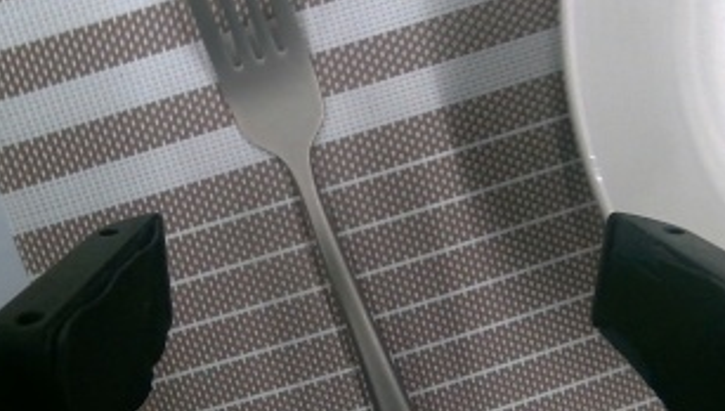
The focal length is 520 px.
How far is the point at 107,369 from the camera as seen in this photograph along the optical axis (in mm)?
70

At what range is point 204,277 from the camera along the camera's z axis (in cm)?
13.7

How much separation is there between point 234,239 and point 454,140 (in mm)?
65

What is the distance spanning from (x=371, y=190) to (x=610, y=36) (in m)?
0.07

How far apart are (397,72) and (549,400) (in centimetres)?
10.5

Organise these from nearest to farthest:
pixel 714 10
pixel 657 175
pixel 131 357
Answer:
pixel 131 357 → pixel 657 175 → pixel 714 10

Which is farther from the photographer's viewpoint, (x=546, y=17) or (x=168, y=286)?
(x=546, y=17)

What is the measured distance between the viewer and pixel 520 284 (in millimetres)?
147

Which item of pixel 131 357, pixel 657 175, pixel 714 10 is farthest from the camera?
pixel 714 10

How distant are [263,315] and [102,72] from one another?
2.99 inches

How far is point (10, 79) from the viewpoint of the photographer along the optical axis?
0.12 metres

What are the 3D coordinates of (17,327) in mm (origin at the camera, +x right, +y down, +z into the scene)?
(-40, 14, 57)

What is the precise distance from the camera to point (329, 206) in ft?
0.45

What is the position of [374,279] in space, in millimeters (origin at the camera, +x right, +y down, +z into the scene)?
(3, 21, 142)

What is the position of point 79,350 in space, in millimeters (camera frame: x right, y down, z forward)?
(-36, 18, 63)

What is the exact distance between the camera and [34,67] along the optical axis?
0.12 meters

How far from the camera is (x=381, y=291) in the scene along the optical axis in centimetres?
14.3

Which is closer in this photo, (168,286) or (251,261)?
(168,286)

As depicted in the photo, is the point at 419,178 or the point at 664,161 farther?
the point at 419,178

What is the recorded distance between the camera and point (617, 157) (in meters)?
0.11

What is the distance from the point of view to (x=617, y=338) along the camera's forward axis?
9.0 cm

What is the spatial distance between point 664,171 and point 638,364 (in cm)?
4.9

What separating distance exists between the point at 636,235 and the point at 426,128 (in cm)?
6.5
